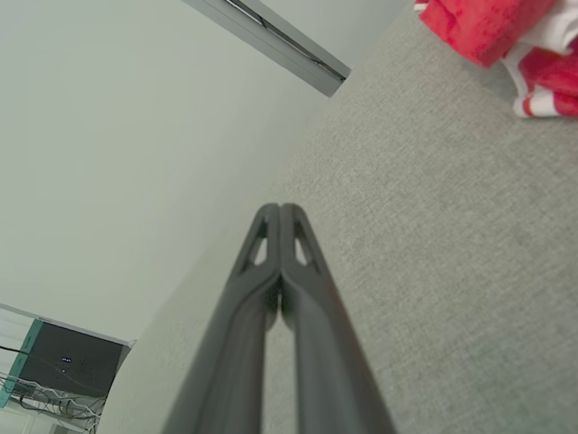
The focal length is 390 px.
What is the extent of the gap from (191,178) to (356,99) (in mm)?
537

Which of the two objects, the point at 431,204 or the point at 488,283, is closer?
the point at 488,283

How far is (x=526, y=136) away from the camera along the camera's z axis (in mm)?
165

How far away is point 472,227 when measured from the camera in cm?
17.0

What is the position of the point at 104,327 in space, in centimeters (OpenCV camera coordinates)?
(-53.5, 32.1, 112.7)

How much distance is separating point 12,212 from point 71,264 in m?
0.188

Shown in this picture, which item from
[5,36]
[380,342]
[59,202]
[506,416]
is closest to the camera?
[506,416]

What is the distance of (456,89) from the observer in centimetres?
21.7

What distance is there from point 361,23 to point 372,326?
0.563 metres

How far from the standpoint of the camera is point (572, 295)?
0.129 metres

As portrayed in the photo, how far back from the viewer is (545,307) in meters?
0.134

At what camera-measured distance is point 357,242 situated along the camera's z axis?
23.2 cm

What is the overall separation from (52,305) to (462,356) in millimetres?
1161

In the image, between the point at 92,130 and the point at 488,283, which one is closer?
the point at 488,283

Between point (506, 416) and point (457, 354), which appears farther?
point (457, 354)

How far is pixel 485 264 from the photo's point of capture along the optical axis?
15.8 cm

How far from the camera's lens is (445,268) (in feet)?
0.569

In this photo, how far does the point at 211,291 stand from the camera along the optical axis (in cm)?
41.0

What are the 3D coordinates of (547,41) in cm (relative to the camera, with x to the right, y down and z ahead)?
(10.1, -6.8, 14.4)

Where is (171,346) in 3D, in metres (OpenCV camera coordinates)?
(-0.134, 0.148, 0.448)

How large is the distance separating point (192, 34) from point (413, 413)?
62.5cm

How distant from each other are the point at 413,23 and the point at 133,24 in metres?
0.482

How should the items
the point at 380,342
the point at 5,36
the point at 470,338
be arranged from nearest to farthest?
the point at 470,338, the point at 380,342, the point at 5,36
